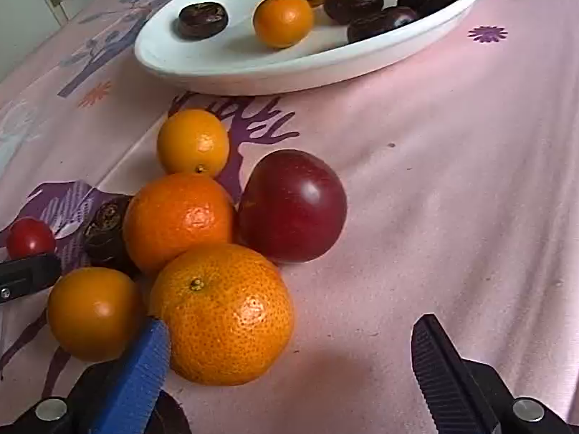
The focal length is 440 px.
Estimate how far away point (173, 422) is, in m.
0.121
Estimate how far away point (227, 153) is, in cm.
21.1
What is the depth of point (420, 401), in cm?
11.9
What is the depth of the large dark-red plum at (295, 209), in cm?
14.9
